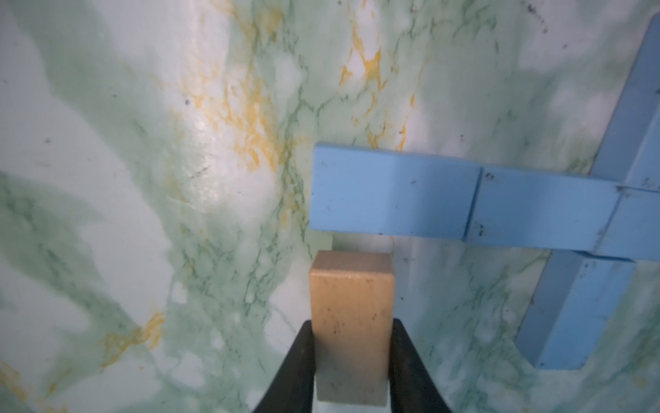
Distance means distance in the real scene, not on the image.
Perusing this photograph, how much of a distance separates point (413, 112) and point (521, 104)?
1.80 inches

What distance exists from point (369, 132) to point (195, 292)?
102 mm

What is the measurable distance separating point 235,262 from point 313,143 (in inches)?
2.38

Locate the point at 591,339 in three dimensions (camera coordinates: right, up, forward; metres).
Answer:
(0.125, -0.065, 0.116)

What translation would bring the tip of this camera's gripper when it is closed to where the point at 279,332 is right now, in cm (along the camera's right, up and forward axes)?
(-3.2, -1.1, 2.1)

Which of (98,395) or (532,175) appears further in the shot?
(98,395)

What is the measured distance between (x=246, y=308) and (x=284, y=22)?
112mm

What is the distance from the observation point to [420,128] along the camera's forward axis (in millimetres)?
94

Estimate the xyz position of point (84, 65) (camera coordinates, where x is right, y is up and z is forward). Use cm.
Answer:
(-8.7, 4.2, 7.7)

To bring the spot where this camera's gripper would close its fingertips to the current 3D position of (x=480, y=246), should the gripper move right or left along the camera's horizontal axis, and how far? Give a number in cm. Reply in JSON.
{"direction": "right", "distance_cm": 6.6}

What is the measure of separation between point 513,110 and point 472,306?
0.091 m

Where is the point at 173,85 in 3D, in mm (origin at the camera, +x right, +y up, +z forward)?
(-60, 38, 81)

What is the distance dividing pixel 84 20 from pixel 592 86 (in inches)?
7.40

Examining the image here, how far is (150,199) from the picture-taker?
3.60 inches

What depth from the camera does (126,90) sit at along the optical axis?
3.16 inches

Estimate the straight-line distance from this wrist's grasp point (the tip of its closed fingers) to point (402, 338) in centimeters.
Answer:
2.9

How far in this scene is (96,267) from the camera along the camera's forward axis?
0.319 feet

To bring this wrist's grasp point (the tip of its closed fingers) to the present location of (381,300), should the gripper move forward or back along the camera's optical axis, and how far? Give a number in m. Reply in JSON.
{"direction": "back", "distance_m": 0.018}

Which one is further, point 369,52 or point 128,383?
point 128,383

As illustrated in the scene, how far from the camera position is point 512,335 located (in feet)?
0.432

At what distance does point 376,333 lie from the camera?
79 mm

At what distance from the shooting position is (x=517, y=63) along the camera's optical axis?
90mm

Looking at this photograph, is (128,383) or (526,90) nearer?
(526,90)

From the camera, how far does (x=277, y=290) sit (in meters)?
0.109

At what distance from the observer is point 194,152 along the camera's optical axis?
0.088 metres
